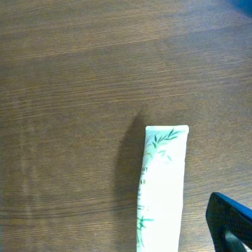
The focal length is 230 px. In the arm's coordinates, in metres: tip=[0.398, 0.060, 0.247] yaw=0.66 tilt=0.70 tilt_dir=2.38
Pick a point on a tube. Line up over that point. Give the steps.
Tube: at (160, 189)
Going straight down, the gripper lands at: (115, 188)
Error right in the image: about 0.060 m
Error up in the image: about 0.002 m
Image right, in the arm's axes = (cos(yaw), sin(yaw)) = (cos(0.66), sin(0.66)) = (0.790, 0.613)
Image up, in the arm's axes = (-sin(yaw), cos(yaw)) = (-0.613, 0.790)
Move = error right * image right + error up * image up = 0.060 * (0.790, 0.613) + 0.002 * (-0.613, 0.790) = (0.046, 0.038) m
Target = tip + move = (0.398, 0.060) + (0.046, 0.038) = (0.444, 0.098) m
Length of the move = sqrt(0.046^2 + 0.038^2) = 0.060 m
Lined up before the move (within 0.02 m)? 0.060 >= 0.02, so no
